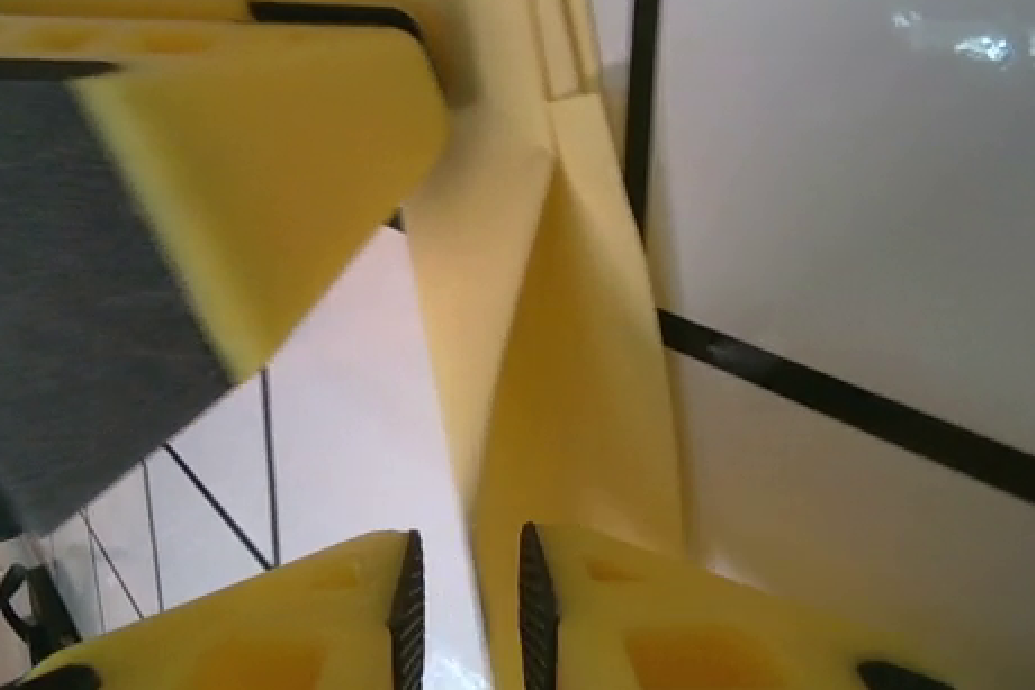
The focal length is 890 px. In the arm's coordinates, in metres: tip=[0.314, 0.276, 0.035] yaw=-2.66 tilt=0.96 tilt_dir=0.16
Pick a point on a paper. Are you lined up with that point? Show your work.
Paper: at (556, 302)
Going straight down, the gripper lands at: (614, 512)
Gap right in the picture: about -0.009 m
Gap up in the picture: about 0.025 m
Picture right, in the arm's axes = (cos(yaw), sin(yaw)) = (cos(-2.66), sin(-2.66)) = (-0.886, -0.463)
Picture up, in the arm's axes = (-sin(yaw), cos(yaw)) = (0.463, -0.886)
Move = gap right * picture right + gap up * picture up = -0.009 * (-0.886, -0.463) + 0.025 * (0.463, -0.886) = (0.020, -0.018) m
New position = tip + move = (0.314, 0.276) + (0.020, -0.018) = (0.334, 0.258) m
Length of the move = sqrt(0.020^2 + (-0.018)^2) = 0.027 m
Lined up (within 0.02 m)? 0.027 >= 0.02, so no
